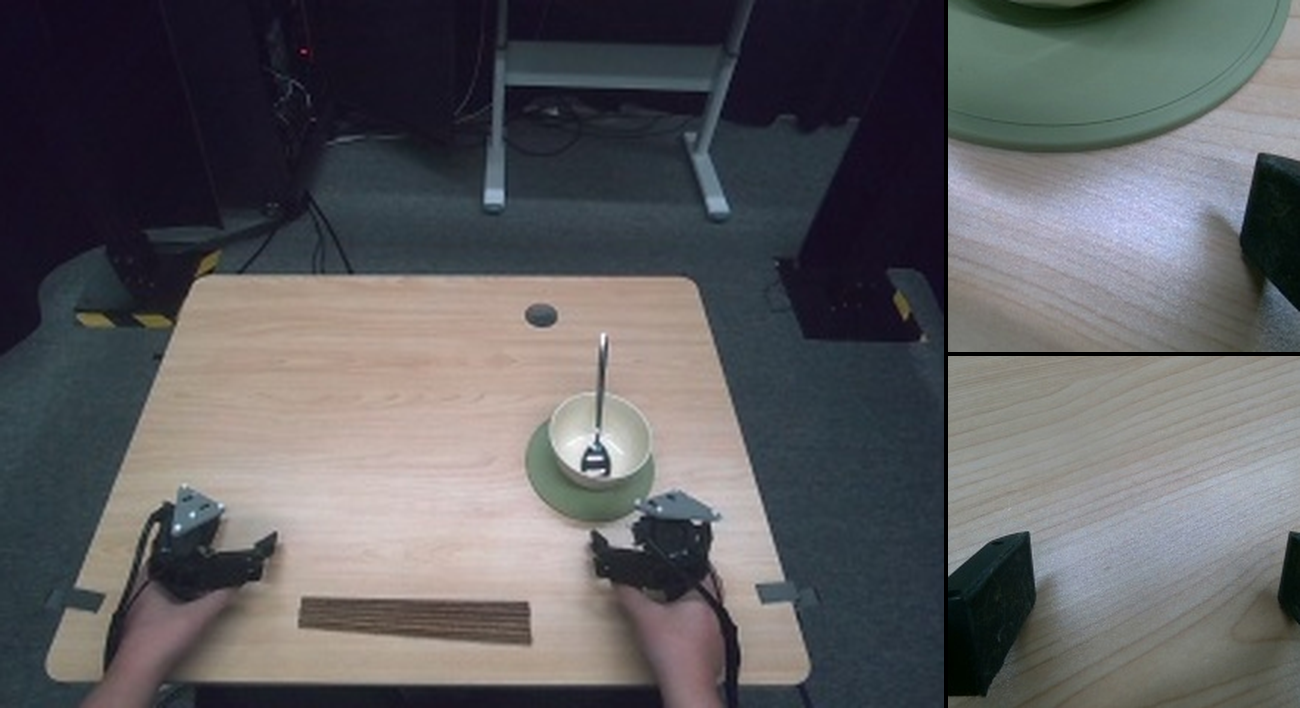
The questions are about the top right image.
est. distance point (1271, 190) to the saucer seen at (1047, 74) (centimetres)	6
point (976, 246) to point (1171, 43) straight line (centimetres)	8
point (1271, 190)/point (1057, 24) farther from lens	point (1057, 24)
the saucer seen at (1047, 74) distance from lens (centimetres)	11
